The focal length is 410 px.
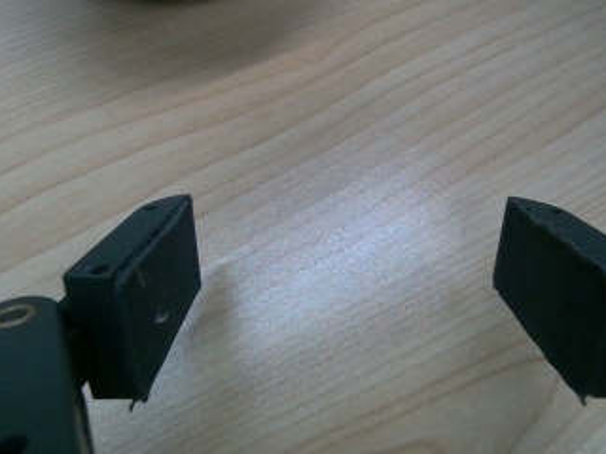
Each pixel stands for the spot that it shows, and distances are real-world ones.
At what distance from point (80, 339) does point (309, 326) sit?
5.7cm

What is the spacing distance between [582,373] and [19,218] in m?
0.148

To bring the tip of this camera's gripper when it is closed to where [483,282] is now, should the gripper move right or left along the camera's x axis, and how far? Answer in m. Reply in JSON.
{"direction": "right", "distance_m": 0.036}

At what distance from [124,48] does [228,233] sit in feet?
0.285

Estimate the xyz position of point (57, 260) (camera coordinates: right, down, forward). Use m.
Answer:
(-0.070, 0.009, 0.120)

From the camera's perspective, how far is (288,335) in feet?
0.358

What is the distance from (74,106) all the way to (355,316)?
11.7 centimetres

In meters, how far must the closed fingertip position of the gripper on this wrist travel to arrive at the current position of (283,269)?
0.024

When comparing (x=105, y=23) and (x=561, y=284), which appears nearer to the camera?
(x=561, y=284)

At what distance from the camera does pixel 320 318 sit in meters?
0.111

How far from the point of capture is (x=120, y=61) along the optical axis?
15.1 cm

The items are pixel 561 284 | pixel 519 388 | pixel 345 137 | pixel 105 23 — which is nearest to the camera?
pixel 561 284

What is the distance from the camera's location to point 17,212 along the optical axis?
126 mm

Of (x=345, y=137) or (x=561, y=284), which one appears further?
(x=345, y=137)

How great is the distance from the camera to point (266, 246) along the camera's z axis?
12.0 centimetres

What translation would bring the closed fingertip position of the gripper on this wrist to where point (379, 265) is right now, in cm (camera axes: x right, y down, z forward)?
(0.7, 0.9, 0.6)

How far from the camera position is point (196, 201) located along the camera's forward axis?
0.126 meters

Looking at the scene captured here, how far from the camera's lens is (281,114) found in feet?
0.458

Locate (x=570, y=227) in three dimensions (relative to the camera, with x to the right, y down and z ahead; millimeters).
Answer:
(53, 0, 78)

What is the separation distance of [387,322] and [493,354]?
2.9 cm

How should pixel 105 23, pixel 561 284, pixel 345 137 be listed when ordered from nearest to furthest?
pixel 561 284
pixel 345 137
pixel 105 23

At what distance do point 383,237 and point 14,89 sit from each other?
13.6 centimetres

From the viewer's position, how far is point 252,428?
100mm

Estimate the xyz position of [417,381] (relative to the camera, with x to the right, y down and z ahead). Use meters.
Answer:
(0.029, 0.039, 0.104)

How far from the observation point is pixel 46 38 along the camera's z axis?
15.7 centimetres

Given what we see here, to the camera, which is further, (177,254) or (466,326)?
(466,326)

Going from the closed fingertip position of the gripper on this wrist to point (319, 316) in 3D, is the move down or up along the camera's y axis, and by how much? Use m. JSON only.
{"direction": "down", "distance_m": 0.022}
